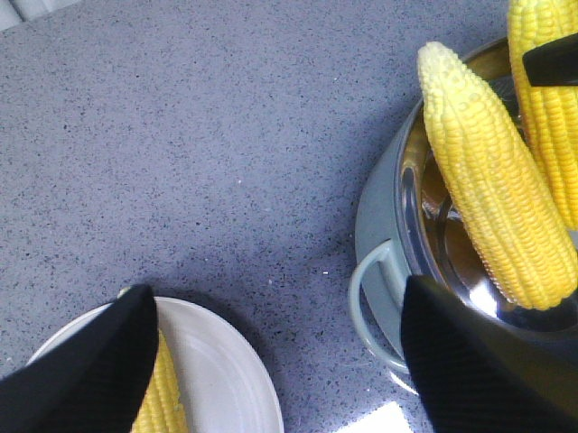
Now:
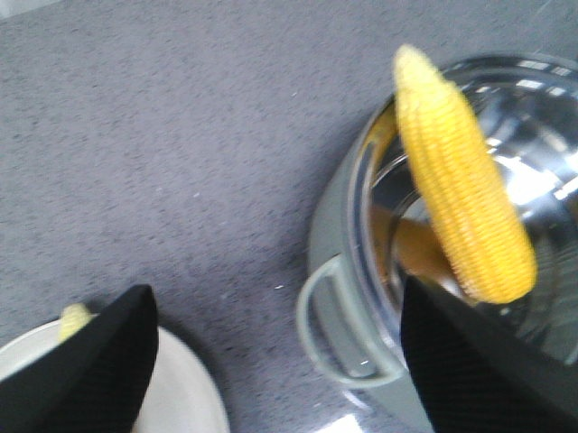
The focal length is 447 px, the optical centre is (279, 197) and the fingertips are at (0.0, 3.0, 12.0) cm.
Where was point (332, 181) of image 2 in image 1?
[379, 166]
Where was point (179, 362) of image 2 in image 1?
[228, 344]
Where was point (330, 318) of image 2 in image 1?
[383, 304]
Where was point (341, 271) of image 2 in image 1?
[393, 257]
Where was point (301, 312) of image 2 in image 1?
[352, 299]
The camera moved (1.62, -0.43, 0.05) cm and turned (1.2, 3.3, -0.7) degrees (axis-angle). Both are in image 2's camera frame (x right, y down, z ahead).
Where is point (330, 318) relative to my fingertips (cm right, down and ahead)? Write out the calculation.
In image 1: (383, 304)
Lens distortion: small
With the camera's turn undone = (383, 304) rotated by (-1.2, -3.3, 0.7) degrees = (355, 314)
Disparity in x = 355 - 330 = 25 px
Pixels from centre = 355 - 279 = 76 px
Depth = (focal length * move right - pixels from centre * move ahead) / disparity = (447 * 1.62 - 76 * 0.05) / 25 = (724.14 - 3.8) / 25 = 720.34 / 25 = 28.8 cm
Right of the camera = (x - centre x) * depth / focal length = (330 - 279) * 28.8 / 447 = 3.3 cm
Down from the camera = (y - centre y) * depth / focal length = (318 - 197) * 28.8 / 447 = 7.8 cm
Offset = (right, down, depth) - fingertips = (3.3, 7.8, 28.8) - (0.0, 3.0, 12.0) = (3.3, 4.8, 16.8) cm
If I closed now, would that point be between the fingertips? no
